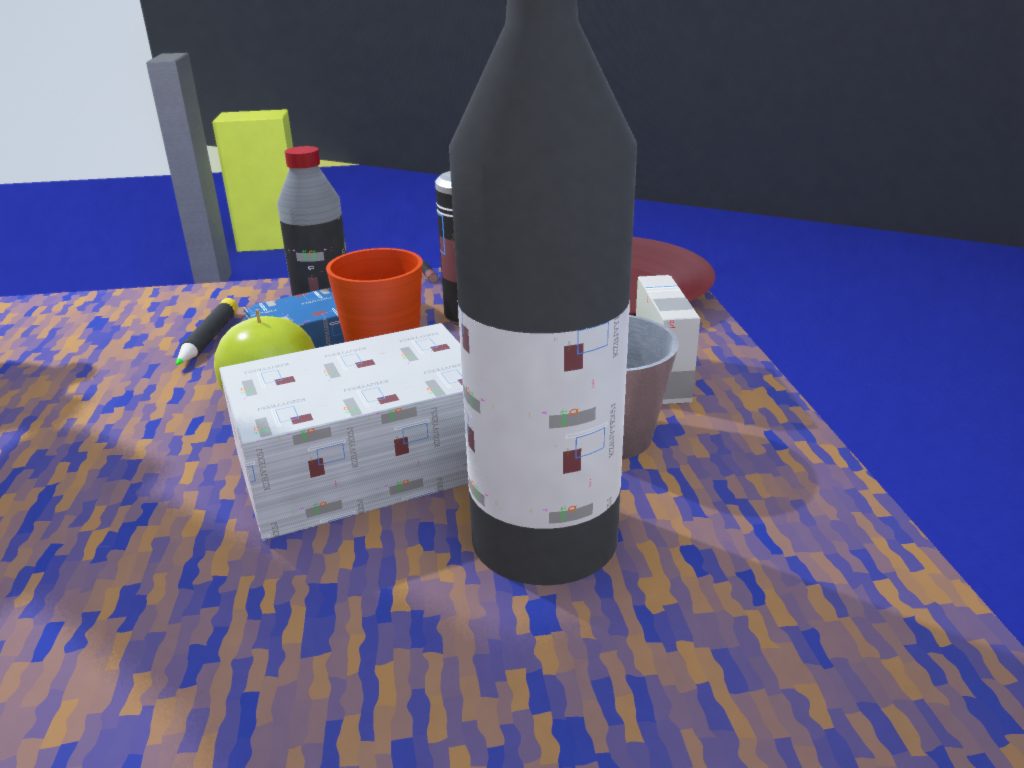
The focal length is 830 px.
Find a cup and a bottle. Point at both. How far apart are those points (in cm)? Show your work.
Cup: at (376, 297), depth: about 60.9 cm
Bottle: at (309, 221), depth: about 75.3 cm
Offset in the image plane: about 11.9 cm
Depth offset = 75.3 - 60.9 = 14.4 cm
Distance = sqrt(offset in the image plane^2 + depth offset^2) = sqrt(11.9^2 + 14.4^2) = 18.7 cm
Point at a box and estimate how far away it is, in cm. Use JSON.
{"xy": [348, 427], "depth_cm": 49.2}
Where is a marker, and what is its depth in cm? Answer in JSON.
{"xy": [207, 330], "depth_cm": 73.9}
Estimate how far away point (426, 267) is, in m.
0.88
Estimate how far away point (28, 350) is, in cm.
74.5
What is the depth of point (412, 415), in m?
0.51
